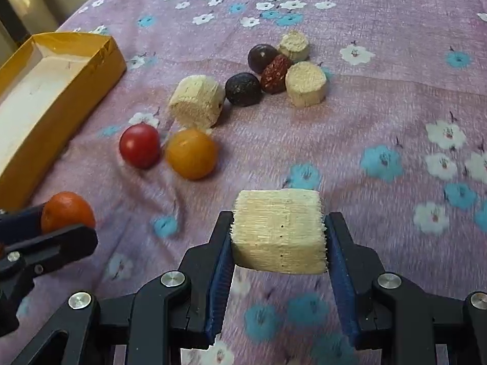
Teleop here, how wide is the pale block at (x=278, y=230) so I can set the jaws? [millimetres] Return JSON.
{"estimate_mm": 32}

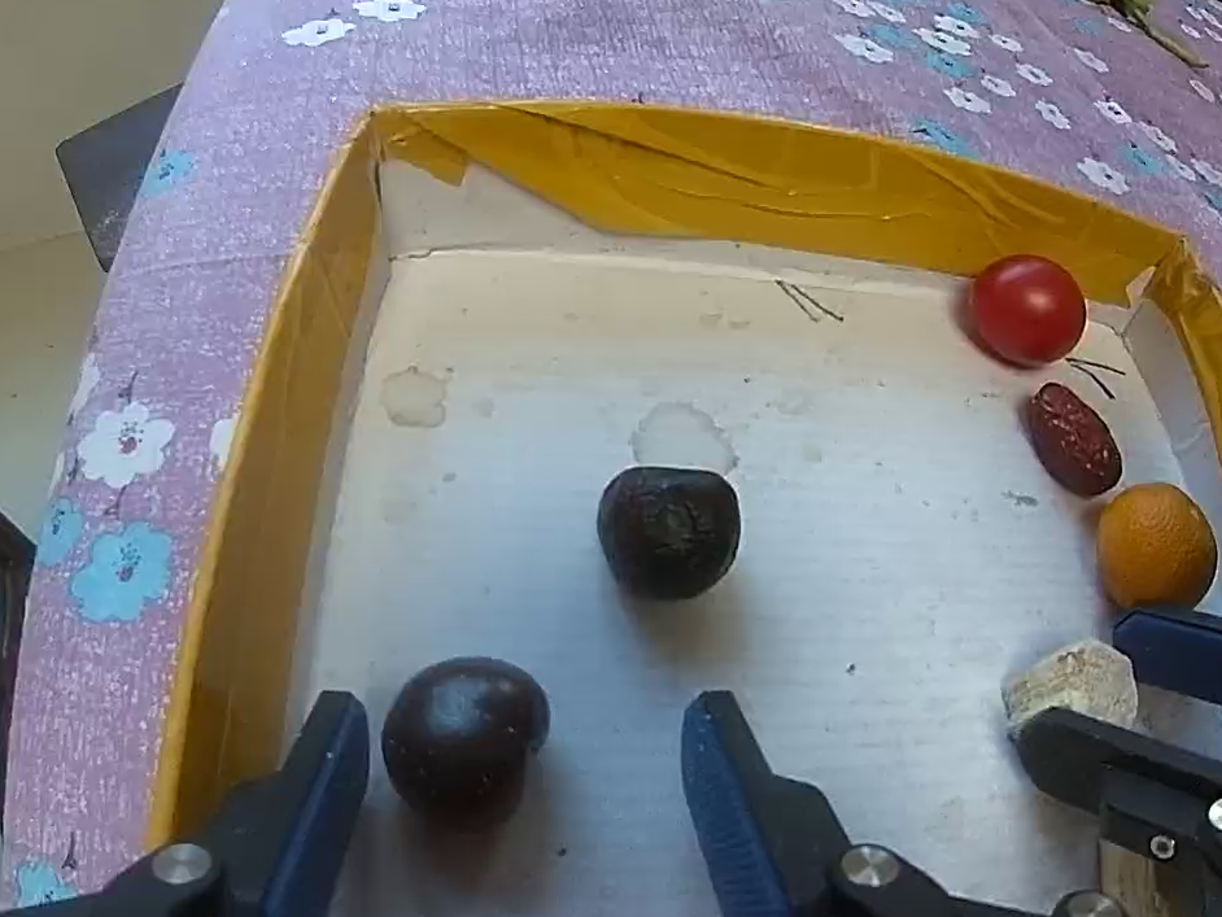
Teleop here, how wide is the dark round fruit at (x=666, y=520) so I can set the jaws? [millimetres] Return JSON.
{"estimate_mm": 25}

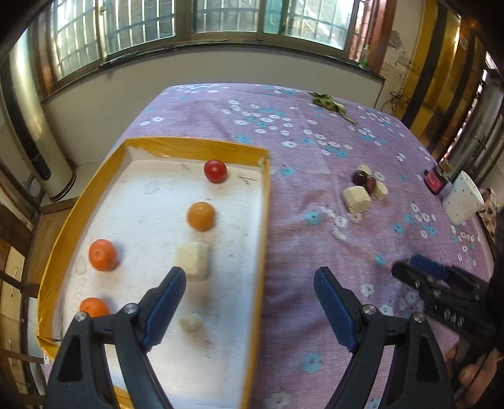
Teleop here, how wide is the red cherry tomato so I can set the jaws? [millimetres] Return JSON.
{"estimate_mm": 31}

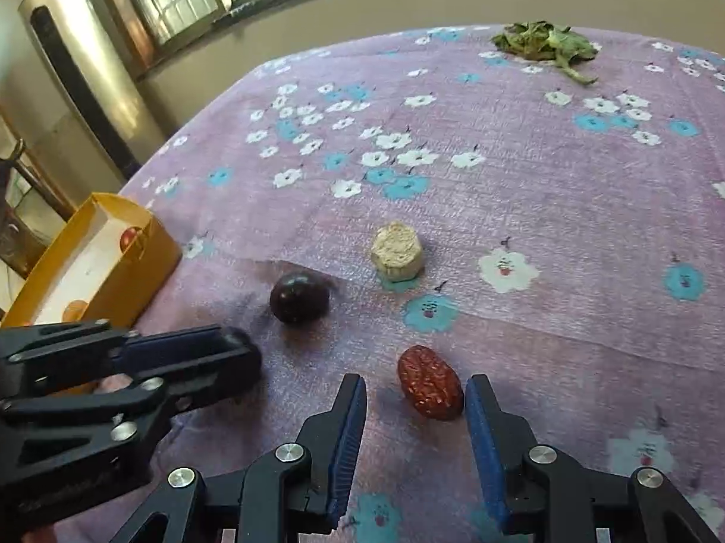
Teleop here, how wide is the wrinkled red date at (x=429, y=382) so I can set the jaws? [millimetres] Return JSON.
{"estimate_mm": 19}

